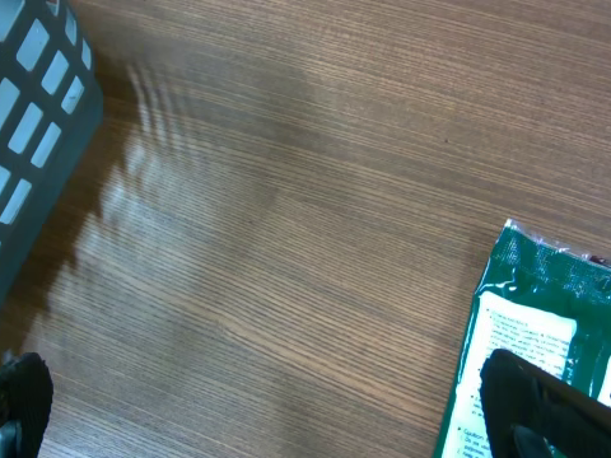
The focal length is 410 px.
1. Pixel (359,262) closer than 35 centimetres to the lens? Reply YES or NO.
YES
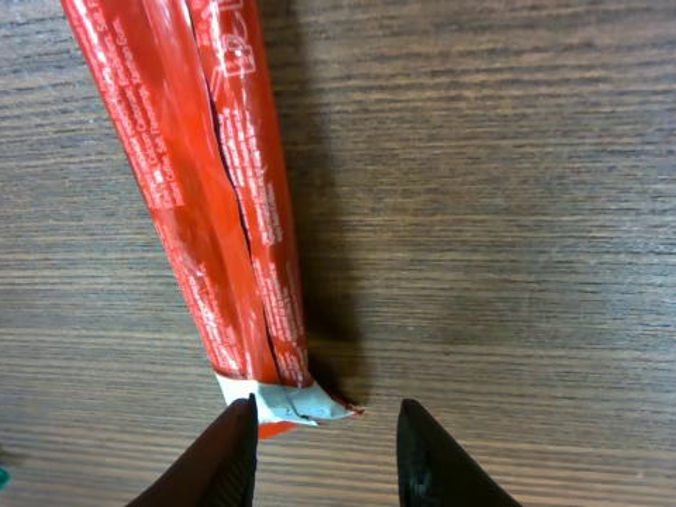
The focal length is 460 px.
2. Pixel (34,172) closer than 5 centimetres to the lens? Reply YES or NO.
NO
